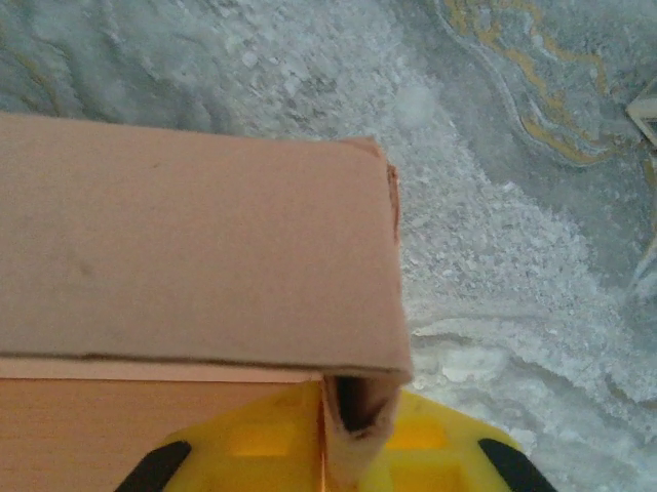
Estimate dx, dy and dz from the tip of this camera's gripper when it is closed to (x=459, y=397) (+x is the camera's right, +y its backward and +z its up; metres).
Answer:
(0.047, -0.055, -0.021)

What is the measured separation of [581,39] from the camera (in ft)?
0.372

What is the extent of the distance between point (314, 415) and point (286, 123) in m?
0.078

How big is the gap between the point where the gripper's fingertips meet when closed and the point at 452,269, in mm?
62

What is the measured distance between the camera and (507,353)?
145mm

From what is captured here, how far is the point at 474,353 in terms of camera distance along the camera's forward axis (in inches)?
5.64

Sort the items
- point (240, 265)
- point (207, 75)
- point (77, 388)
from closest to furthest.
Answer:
point (240, 265) < point (207, 75) < point (77, 388)

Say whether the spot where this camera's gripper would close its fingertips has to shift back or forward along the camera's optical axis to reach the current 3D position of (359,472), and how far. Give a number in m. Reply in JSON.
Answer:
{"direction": "back", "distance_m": 0.036}

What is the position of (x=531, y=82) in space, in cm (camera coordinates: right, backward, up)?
(5.9, -11.6, 4.8)

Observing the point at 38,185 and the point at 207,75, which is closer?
the point at 38,185

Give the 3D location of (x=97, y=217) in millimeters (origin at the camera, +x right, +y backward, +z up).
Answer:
(-37, -63, 5)

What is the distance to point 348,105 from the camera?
0.372 ft

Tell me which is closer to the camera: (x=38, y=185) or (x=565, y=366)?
(x=38, y=185)

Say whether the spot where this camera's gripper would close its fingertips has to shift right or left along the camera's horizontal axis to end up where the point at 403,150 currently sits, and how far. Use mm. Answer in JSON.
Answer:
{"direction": "right", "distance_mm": 21}

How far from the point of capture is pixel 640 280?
0.140 m

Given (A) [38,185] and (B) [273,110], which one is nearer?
(A) [38,185]

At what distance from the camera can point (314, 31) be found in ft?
0.350

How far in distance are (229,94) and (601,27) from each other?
107 mm

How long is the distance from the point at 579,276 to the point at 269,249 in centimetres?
12.2

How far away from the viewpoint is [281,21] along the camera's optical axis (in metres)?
0.105

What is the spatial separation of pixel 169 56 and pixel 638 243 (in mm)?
159

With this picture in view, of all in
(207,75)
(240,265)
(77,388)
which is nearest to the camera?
(240,265)

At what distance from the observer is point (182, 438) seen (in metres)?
0.066

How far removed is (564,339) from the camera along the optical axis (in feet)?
0.476

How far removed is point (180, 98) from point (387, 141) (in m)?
0.059

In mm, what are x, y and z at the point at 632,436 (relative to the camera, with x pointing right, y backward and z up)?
(124, -163, -78)

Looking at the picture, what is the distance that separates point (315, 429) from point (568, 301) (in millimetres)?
113
